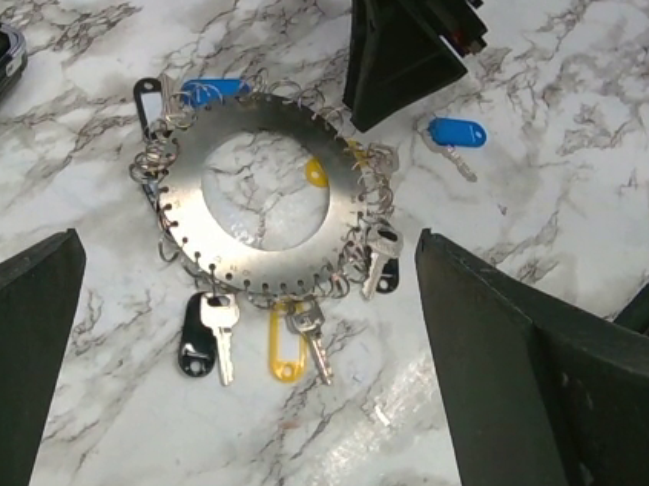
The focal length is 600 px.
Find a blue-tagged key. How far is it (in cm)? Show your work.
Location: (200, 89)
Edges: (186, 96), (239, 80)
Size in the image = √((239 - 186)² + (96 - 80)²) = 55 px
Actual size ≈ 3.9 cm
Depth = focal length × actual size / size in the image = 600 × 3.9 / 55 = 42.5 cm
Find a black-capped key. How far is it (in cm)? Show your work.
Location: (197, 350)
Edges: (197, 293), (197, 376)
Size in the image = 376 - 293 = 83 px
Actual size ≈ 4.6 cm
Depth = focal length × actual size / size in the image = 600 × 4.6 / 83 = 33.3 cm
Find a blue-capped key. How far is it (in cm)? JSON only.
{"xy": [459, 134], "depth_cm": 45.1}
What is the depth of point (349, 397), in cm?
35.5
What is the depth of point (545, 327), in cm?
8.7
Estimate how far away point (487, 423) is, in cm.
10.3
